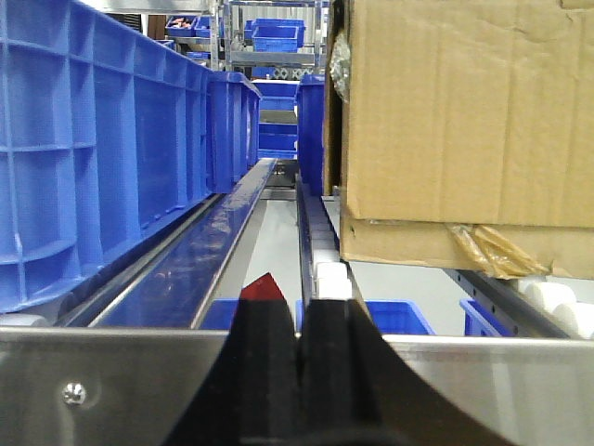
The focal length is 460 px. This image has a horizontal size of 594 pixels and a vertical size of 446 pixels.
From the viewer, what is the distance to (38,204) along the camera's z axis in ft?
0.799

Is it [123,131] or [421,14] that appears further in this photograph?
[123,131]

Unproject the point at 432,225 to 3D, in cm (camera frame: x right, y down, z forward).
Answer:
(10.4, 1.2, 35.0)

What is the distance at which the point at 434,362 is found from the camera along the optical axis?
0.654 ft

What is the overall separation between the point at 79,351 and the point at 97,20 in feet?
0.677

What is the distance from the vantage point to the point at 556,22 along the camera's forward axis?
30.3 centimetres

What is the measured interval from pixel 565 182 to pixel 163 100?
1.142ft

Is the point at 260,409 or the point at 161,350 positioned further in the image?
the point at 161,350

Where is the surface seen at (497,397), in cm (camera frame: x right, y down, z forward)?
(8.7, 8.1, 19.9)

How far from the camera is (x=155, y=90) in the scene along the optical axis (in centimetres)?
41.2

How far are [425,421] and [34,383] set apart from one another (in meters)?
0.183

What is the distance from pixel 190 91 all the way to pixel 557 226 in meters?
0.397

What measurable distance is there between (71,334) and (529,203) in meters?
0.301

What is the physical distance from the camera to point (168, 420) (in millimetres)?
186

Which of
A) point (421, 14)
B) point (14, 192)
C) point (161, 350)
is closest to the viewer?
point (161, 350)

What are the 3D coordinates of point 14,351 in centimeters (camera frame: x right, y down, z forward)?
(-11.7, 5.9, 19.1)

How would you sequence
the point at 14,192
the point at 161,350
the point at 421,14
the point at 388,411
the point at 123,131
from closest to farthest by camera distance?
the point at 388,411
the point at 161,350
the point at 14,192
the point at 421,14
the point at 123,131

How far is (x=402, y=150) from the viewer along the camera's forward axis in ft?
1.093

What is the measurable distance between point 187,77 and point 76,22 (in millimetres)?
245

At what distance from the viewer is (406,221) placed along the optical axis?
35.1cm

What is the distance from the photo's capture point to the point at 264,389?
78 mm

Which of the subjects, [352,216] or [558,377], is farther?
[352,216]

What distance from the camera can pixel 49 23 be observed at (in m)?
0.241
